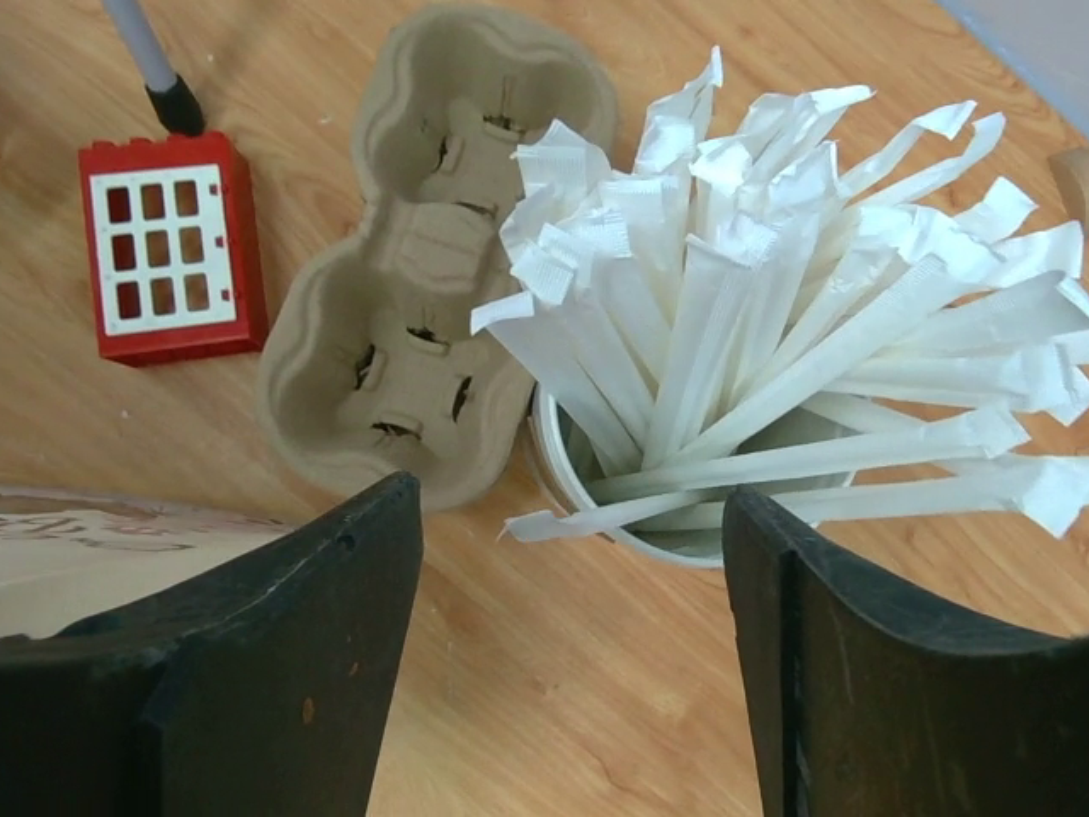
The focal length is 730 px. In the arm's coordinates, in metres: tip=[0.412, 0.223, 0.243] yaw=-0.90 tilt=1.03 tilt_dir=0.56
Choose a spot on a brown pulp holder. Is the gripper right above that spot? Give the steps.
Brown pulp holder: pixel (388, 392)
Where the gripper would land: (519, 505)
Error right in the image: about -0.061 m
Error up in the image: about 0.051 m
Image right, in the arm's axes = (cos(yaw), sin(yaw)) = (cos(-0.90), sin(-0.90)) = (0.622, -0.783)
Image up, in the arm's axes = (-sin(yaw), cos(yaw)) = (0.783, 0.622)
Move = error right * image right + error up * image up = -0.061 * (0.622, -0.783) + 0.051 * (0.783, 0.622) = (0.002, 0.079) m
Goal = tip + move = (0.412, 0.223) + (0.002, 0.079) = (0.414, 0.302) m
Distance to move = sqrt(0.002^2 + 0.079^2) = 0.079 m
Lined up (within 0.02 m)? 0.079 >= 0.02, so no
